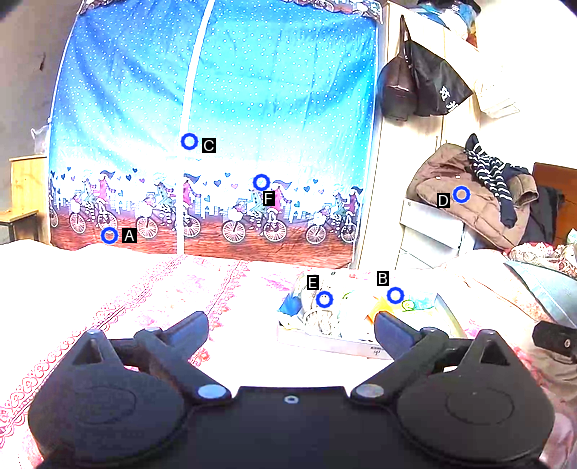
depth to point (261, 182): 1125 millimeters
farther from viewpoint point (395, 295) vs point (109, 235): Point (109, 235)
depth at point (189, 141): 998 millimeters
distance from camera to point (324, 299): 471 millimeters
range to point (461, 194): 907 millimeters
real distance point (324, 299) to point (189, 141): 889 millimeters
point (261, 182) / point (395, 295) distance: 741 millimeters
